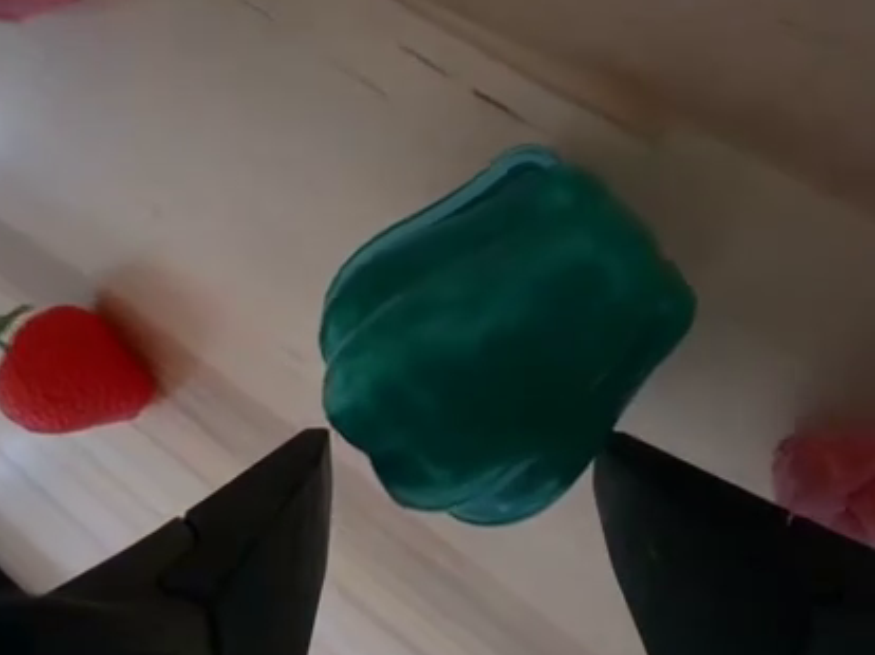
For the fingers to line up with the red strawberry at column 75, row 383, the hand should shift 10.4 cm left.
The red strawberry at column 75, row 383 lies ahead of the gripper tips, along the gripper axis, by 7.9 cm.
